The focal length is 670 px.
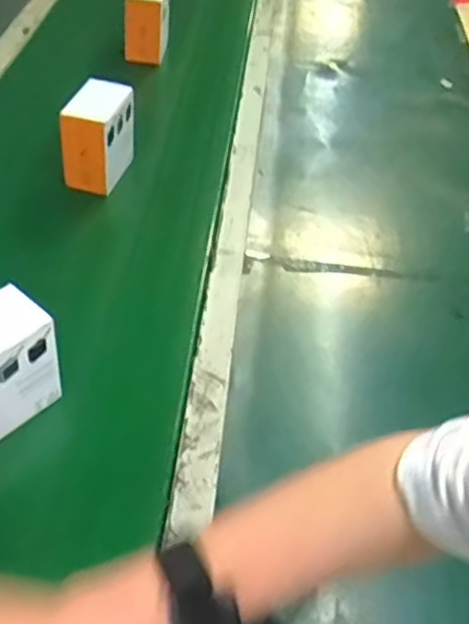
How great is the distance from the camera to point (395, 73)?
1.222 meters

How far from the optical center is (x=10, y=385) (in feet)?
1.968

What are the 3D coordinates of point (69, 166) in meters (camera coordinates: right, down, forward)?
(-0.217, -0.191, 0.872)

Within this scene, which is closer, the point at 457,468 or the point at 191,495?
the point at 457,468

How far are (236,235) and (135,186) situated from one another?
0.177m

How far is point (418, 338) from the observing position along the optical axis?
83.7 cm

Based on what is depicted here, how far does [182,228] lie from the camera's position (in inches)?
33.85

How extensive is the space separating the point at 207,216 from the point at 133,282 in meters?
0.159

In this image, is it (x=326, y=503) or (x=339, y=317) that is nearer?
(x=326, y=503)

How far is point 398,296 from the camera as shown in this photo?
2.734ft

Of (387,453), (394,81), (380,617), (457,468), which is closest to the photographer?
(457,468)

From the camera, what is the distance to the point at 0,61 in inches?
43.70

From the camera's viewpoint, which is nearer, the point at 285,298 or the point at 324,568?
the point at 324,568

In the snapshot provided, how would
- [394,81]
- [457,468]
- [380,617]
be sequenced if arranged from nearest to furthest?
1. [457,468]
2. [380,617]
3. [394,81]

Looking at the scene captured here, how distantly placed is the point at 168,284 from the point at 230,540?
47.5 cm

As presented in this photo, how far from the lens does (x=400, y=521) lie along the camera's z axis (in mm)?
339

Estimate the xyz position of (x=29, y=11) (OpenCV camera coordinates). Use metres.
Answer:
(-0.386, -0.567, 1.242)

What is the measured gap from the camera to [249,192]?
36.43 inches

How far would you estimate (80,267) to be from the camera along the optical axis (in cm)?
81.5

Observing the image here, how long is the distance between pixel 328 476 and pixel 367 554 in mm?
42

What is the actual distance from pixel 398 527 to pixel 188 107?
905 millimetres

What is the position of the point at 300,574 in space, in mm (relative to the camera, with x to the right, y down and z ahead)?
(34, 135, 348)

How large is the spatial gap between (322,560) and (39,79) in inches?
39.98
